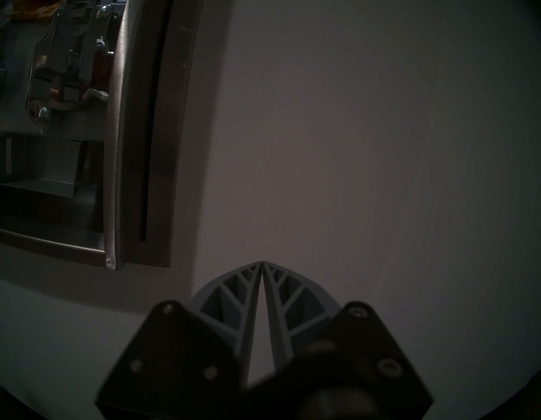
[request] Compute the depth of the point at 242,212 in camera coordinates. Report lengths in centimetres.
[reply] 22.2 cm
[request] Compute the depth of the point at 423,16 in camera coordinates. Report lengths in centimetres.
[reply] 19.6 cm
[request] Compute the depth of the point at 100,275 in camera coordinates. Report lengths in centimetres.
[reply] 21.0 cm
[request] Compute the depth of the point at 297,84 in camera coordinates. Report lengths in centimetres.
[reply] 20.0 cm
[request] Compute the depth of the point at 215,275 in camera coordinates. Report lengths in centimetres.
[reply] 23.1 cm
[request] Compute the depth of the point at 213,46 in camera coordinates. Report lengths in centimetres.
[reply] 18.2 cm
